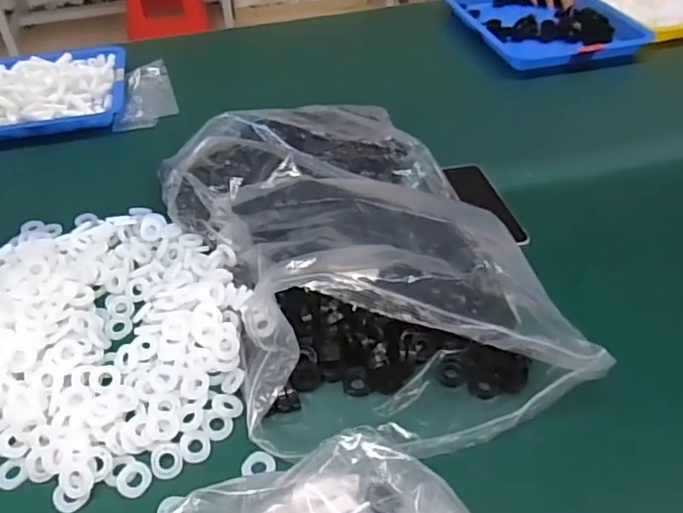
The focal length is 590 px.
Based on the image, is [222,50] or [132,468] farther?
[222,50]

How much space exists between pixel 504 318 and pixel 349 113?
37.0 cm

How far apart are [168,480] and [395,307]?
0.229 metres

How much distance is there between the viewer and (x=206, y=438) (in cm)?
48.3

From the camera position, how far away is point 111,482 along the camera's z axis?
45.0cm

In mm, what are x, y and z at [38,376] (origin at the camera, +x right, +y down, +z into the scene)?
(-269, 107, 500)

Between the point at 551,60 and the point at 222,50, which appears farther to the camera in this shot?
the point at 222,50

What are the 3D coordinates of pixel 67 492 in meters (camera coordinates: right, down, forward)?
(-0.212, 0.183, 0.438)

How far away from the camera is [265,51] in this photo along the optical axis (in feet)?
4.286

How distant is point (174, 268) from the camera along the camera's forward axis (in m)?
0.625

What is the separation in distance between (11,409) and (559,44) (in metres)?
1.023

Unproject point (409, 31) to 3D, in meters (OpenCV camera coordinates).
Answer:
(0.150, -0.500, 1.316)

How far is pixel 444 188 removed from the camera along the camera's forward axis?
717mm

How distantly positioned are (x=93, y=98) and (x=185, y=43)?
381 mm

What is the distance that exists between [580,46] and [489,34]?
0.154m

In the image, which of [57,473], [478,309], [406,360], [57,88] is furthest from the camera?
[57,88]

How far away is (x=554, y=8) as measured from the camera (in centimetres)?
120.5

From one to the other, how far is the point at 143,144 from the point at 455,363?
2.278ft

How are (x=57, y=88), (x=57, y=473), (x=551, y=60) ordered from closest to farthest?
(x=57, y=473)
(x=57, y=88)
(x=551, y=60)

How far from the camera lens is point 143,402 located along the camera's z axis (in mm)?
497

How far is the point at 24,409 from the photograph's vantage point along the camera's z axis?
47.3 cm

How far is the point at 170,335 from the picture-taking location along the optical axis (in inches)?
21.41

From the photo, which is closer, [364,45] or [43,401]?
[43,401]
